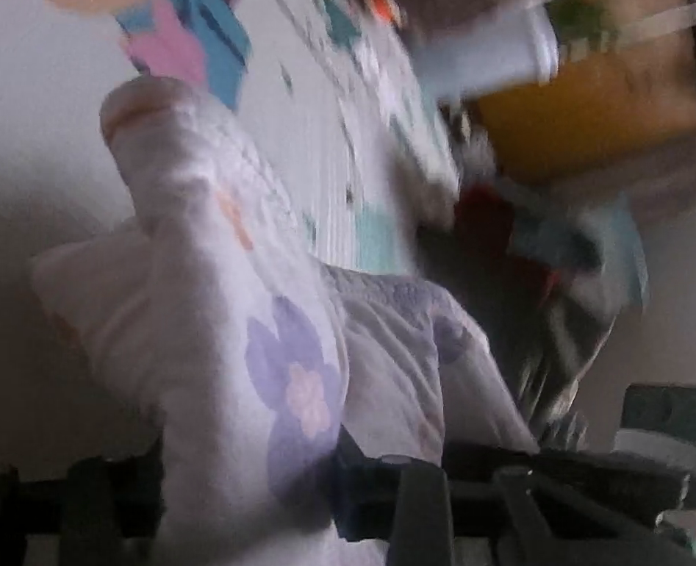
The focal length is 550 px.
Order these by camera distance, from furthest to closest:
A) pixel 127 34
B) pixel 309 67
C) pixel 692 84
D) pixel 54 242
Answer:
1. pixel 692 84
2. pixel 309 67
3. pixel 127 34
4. pixel 54 242

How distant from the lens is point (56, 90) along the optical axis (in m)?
0.198

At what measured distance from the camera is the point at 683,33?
145.9 cm

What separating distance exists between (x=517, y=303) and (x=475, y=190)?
0.151 meters

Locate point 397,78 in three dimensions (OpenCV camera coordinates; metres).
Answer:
(0.104, -0.388, 0.999)

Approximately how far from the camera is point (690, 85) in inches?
63.85

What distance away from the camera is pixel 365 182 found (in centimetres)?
57.0

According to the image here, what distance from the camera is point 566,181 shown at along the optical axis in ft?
6.373

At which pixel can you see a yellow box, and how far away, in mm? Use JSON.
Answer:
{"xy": [614, 76], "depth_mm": 1609}

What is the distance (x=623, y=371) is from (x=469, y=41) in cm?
113.8

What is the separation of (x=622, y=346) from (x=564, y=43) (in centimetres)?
97.8

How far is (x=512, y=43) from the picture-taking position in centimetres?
122.7

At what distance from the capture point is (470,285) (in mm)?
703

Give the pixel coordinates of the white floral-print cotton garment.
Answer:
(278, 349)

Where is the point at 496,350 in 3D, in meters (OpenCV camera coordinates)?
(0.193, 0.085, 0.688)

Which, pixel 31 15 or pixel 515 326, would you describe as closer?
pixel 31 15

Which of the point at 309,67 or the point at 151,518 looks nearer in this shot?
the point at 151,518

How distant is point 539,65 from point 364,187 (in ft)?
3.226

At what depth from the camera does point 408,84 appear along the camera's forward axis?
1100 millimetres
